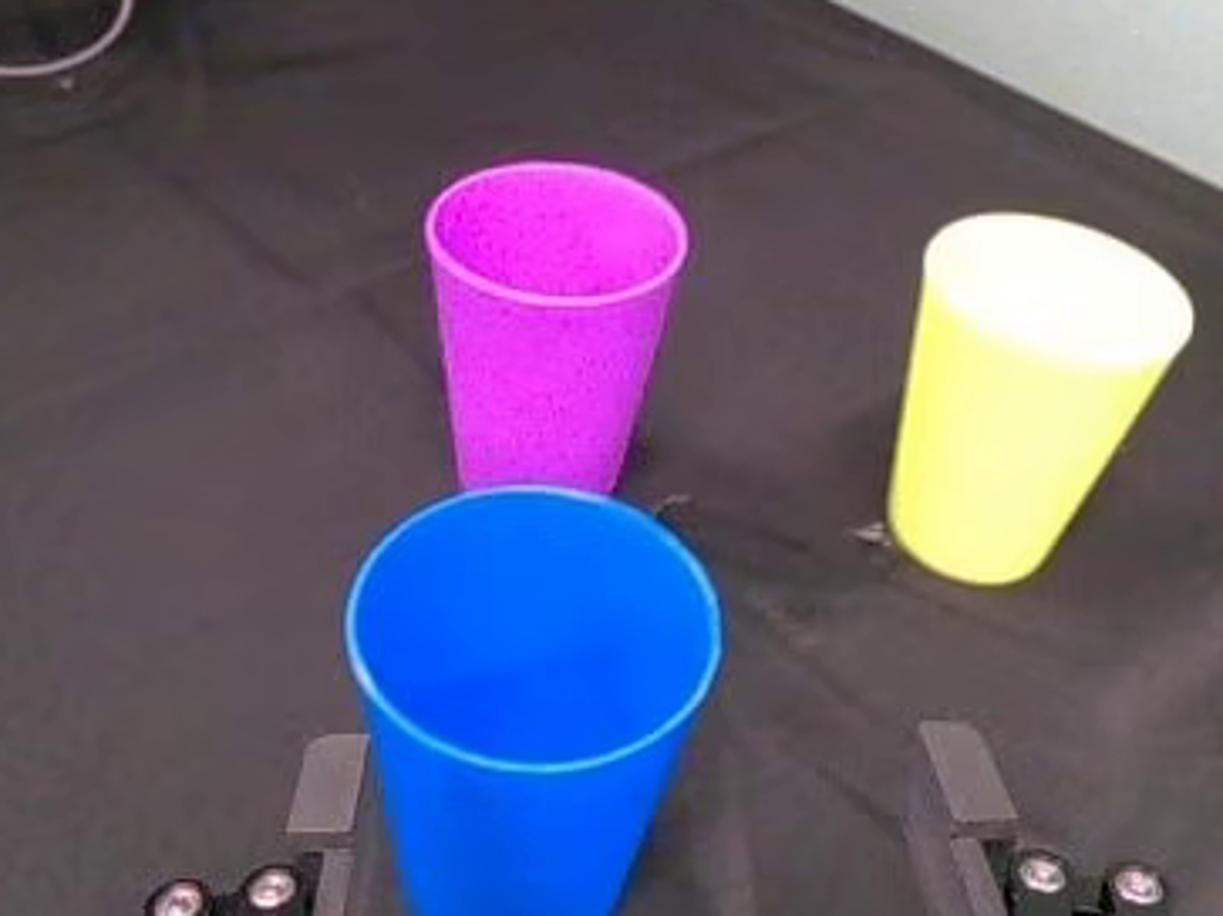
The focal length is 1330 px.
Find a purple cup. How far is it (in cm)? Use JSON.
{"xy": [557, 254], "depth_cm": 36.0}
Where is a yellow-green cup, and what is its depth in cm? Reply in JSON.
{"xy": [998, 479], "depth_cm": 32.3}
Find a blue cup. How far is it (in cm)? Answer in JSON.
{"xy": [534, 634], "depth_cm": 27.0}
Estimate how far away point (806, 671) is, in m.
0.325
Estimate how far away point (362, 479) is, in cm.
36.8
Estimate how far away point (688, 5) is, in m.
0.650
